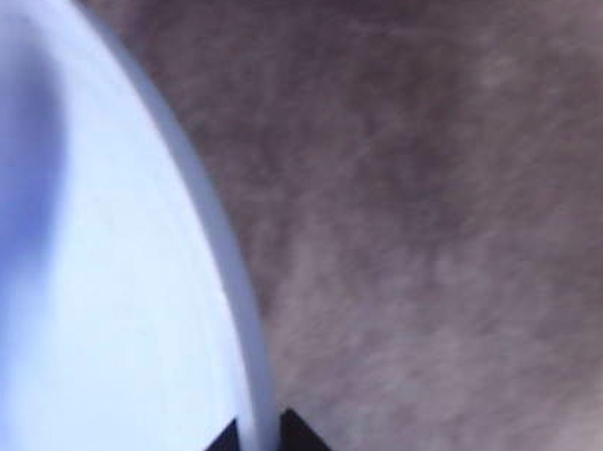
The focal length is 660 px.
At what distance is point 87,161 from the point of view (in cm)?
14.2

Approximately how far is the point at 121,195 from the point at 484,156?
4.06 inches

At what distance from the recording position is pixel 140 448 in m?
0.142

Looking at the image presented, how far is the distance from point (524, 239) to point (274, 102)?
94 mm

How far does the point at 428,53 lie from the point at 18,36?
0.372 feet

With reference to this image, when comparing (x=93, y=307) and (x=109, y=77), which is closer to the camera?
(x=109, y=77)

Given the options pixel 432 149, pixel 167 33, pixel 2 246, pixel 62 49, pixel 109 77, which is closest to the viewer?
pixel 109 77

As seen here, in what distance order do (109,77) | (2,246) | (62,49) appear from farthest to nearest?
1. (2,246)
2. (62,49)
3. (109,77)

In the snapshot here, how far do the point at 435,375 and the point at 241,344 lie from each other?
0.371 ft

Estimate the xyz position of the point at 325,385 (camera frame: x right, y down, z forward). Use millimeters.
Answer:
(8, 51, 210)

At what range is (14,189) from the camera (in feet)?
0.531

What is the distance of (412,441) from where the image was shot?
0.636 feet

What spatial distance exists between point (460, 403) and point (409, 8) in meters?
0.116

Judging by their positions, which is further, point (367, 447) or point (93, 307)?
point (367, 447)

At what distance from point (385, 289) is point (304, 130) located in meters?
0.059

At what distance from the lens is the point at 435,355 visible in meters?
0.192

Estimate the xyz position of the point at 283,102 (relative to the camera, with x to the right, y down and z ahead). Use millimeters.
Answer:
(-6, -41, 226)

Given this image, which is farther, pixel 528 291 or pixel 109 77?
pixel 528 291

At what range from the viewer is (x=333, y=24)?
218mm

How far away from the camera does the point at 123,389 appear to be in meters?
0.145

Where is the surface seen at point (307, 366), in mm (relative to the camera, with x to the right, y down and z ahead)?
(2, 46, 214)

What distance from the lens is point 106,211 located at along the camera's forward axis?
141mm

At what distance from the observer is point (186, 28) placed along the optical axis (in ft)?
0.824
